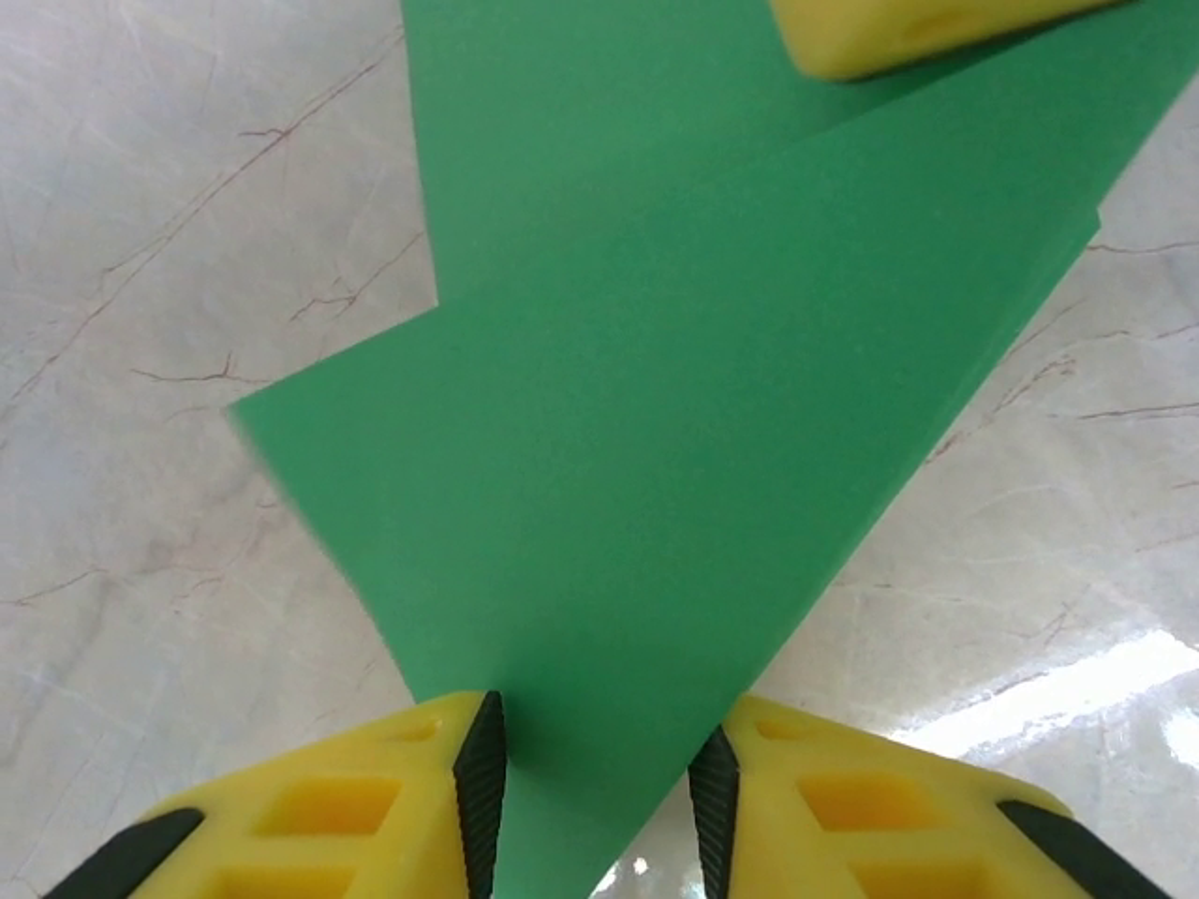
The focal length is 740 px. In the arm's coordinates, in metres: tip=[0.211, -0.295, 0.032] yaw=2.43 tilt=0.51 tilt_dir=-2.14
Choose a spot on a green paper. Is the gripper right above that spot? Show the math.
Green paper: pixel (589, 482)
Where the gripper would land: (598, 714)
Error right in the image ≈ -0.001 m
Error up in the image ≈ 0.031 m
Image right, in the arm's axes = (cos(yaw), sin(yaw)) = (cos(2.43), sin(2.43)) = (-0.757, 0.653)
Image up, in the arm's axes = (-sin(yaw), cos(yaw)) = (-0.653, -0.757)
Move = error right · image right + error up · image up = -0.001 · (-0.757, 0.653) + 0.031 · (-0.653, -0.757) = (-0.019, -0.024) m
Target = tip + move = (0.211, -0.295) + (-0.019, -0.024) = (0.192, -0.319) m
Distance to move = √((-0.019)² + (-0.024)²) = 0.031 m
Lined up (within 0.02 m)? 0.031 ≥ 0.02, so no
